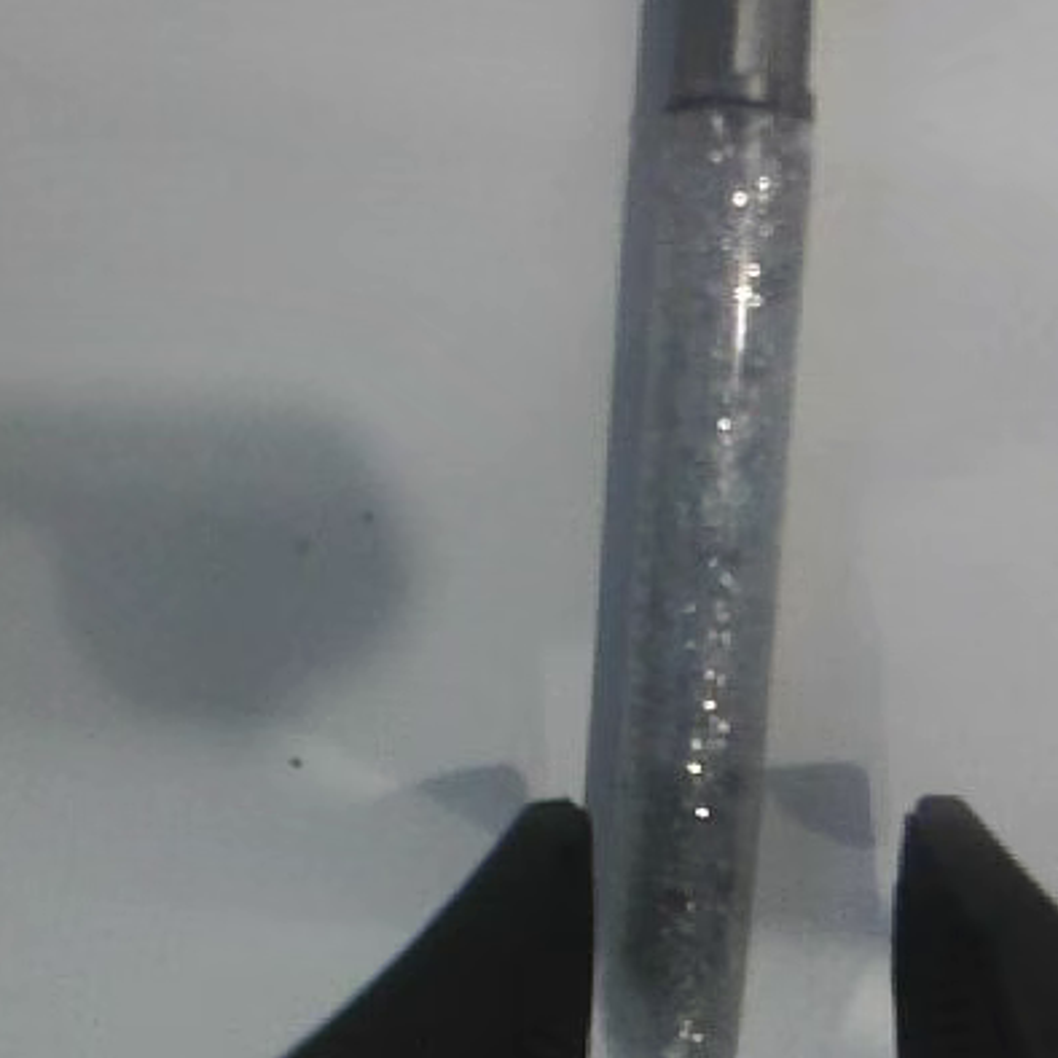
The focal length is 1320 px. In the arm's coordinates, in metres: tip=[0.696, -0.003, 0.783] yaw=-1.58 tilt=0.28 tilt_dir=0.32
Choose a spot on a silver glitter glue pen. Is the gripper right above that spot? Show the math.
Silver glitter glue pen: at (712, 592)
Where the gripper would land: (750, 858)
Gap right in the image ≈ -0.004 m
Gap up in the image ≈ 0.026 m
Image right, in the arm's axes = (cos(yaw), sin(yaw)) = (cos(-1.58), sin(-1.58)) = (-0.009, -1.000)
Image up, in the arm's axes = (-sin(yaw), cos(yaw)) = (1.000, -0.009)
Move = gap right × image right + gap up × image up = -0.004 × (-0.009, -1.000) + 0.026 × (1.000, -0.009) = (0.026, 0.004) m
Goal = tip + move = (0.696, -0.003) + (0.026, 0.004) = (0.722, 0.001) m
Distance to move = √(0.026² + 0.004²) = 0.026 m
Lined up (within 0.02 m)? 0.026 ≥ 0.02, so no
